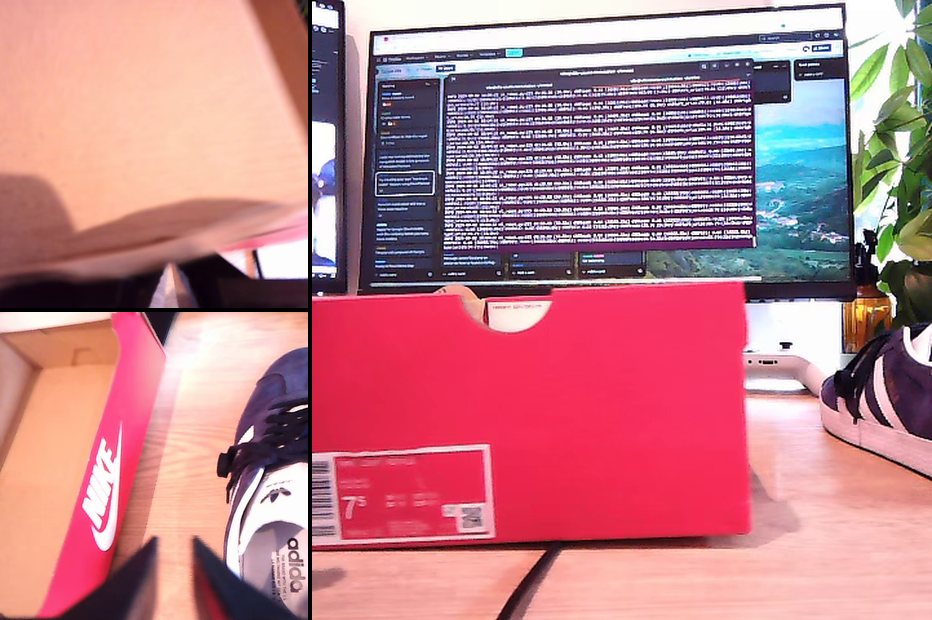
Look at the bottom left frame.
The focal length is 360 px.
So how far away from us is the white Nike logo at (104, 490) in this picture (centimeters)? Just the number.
31.6
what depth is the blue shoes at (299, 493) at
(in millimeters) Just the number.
214
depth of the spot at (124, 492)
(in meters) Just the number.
0.351
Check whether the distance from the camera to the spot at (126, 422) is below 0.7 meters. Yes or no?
yes
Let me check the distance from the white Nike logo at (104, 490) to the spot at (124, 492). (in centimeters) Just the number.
3.7
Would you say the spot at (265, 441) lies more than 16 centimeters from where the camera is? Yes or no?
yes
